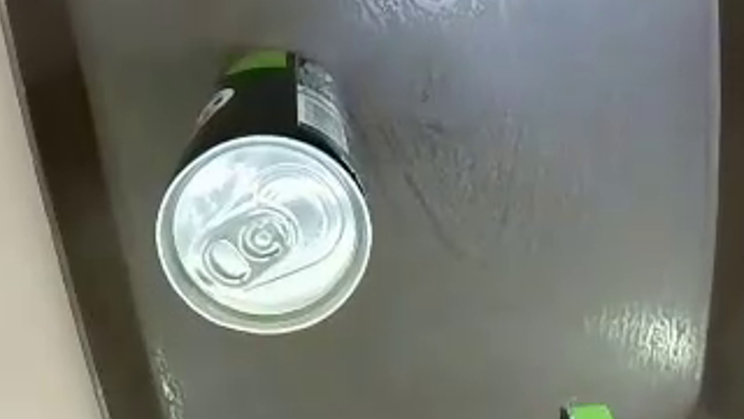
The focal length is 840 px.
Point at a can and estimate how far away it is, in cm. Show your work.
Location: (263, 215)
Edges: (183, 156), (370, 239)
Apparent span = √((370 − 183)² + (239 − 156)²) = 205 px
Physical span ≈ 4.9 cm
Distance from the camera = focal length × physical span / apparent span = 840 × 4.9 / 205 = 20.1 cm
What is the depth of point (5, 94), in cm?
31.6
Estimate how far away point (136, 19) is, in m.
0.303
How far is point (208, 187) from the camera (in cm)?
20.0
